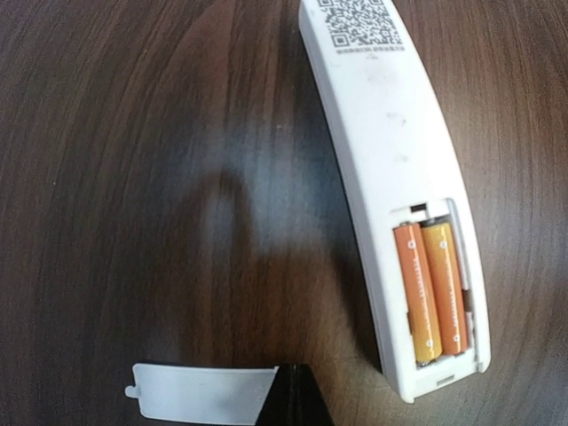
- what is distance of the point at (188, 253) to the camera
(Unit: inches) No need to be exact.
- It's 4in away.
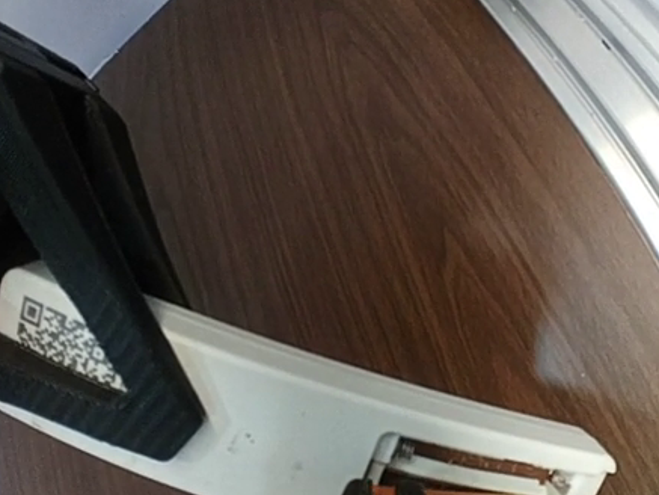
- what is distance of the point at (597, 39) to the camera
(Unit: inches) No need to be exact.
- It's 9in away.
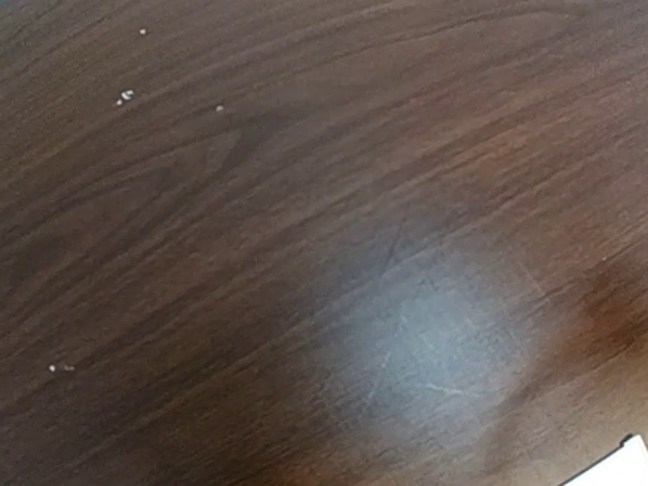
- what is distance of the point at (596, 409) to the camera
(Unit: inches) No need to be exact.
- It's 7in away.
